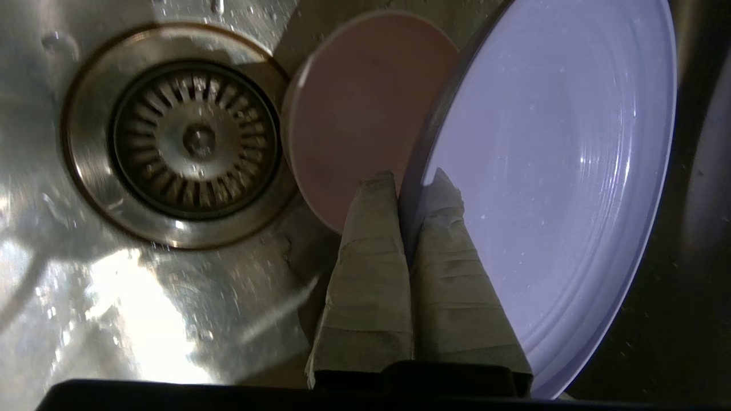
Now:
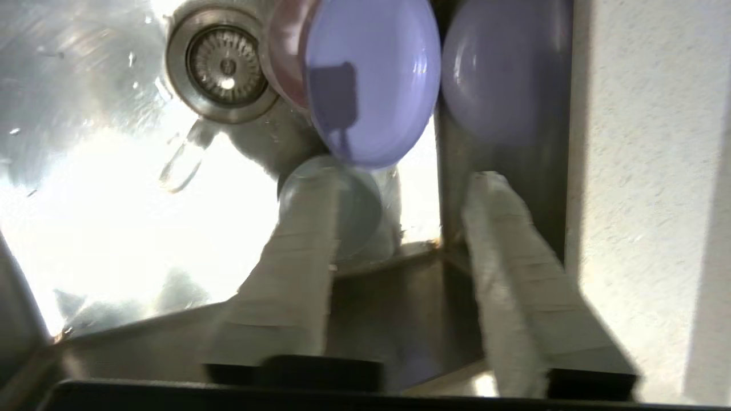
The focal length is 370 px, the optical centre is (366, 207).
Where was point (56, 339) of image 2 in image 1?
out of view
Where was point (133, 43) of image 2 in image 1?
out of view
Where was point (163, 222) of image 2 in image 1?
out of view
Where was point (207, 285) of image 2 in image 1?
out of view
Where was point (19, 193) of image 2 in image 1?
out of view
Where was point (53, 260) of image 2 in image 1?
out of view
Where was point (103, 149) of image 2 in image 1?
out of view
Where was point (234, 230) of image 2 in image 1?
out of view
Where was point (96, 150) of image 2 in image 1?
out of view
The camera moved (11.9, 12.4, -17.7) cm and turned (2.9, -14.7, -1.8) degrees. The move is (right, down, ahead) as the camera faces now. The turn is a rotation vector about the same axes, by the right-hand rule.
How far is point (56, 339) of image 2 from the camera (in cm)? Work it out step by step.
Match in image 1: out of view, so can't triangulate
Depth ≈ 38.6 cm
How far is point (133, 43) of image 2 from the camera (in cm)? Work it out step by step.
Match in image 1: out of view, so can't triangulate
Depth ≈ 36.3 cm
